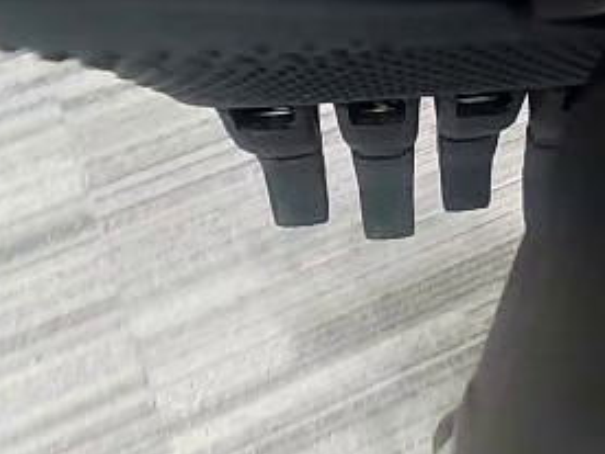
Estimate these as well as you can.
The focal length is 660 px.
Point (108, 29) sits 6.8 cm from the camera.
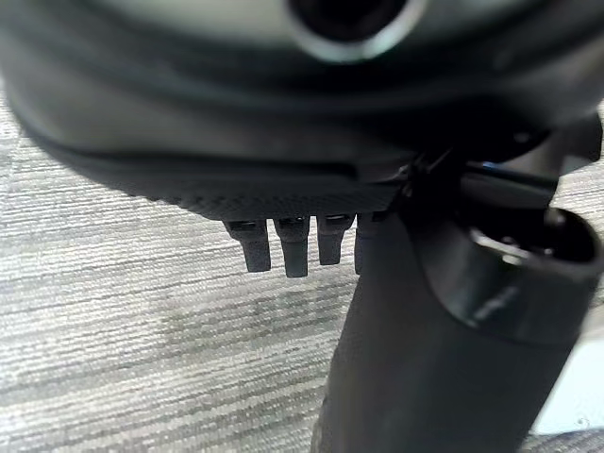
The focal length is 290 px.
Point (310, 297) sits 19.9 cm from the camera.
